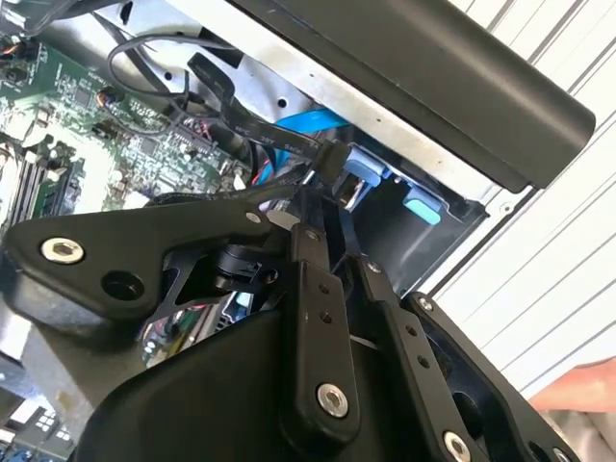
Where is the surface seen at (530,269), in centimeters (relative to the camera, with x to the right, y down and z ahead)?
(19.9, 3.6, 33.6)

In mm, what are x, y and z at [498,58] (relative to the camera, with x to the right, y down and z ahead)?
(66, -59, 130)

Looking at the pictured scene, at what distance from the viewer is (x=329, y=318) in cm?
8.5

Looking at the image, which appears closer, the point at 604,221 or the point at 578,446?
the point at 604,221

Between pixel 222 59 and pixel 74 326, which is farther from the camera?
pixel 222 59

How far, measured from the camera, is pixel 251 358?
7.5cm

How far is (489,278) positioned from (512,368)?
120 mm

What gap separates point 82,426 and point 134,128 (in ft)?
0.94

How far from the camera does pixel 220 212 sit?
0.11m

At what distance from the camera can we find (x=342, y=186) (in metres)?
0.17

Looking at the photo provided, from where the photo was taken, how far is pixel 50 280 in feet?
0.21

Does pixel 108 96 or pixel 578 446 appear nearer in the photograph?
pixel 108 96

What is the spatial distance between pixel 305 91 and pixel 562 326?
0.36 metres

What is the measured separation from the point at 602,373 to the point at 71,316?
661 mm

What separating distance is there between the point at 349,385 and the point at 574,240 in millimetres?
330

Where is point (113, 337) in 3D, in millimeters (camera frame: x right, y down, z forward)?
(-34, 19, 67)

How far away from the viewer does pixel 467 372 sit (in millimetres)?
99

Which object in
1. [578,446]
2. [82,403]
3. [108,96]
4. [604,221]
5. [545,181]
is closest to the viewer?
[82,403]

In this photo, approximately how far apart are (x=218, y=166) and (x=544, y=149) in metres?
0.24

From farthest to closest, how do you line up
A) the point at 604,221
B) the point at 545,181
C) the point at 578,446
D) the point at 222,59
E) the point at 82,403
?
1. the point at 578,446
2. the point at 604,221
3. the point at 222,59
4. the point at 545,181
5. the point at 82,403

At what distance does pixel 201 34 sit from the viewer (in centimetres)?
19.3

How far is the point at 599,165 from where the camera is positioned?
11.33 inches

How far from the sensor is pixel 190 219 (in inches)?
3.78
